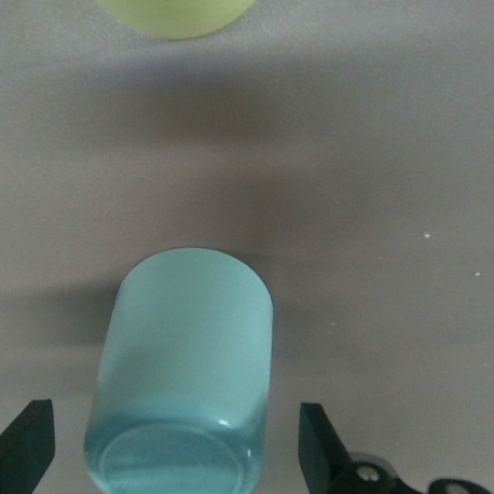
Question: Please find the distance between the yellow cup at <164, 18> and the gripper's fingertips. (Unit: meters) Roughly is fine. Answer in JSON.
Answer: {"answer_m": 0.14}

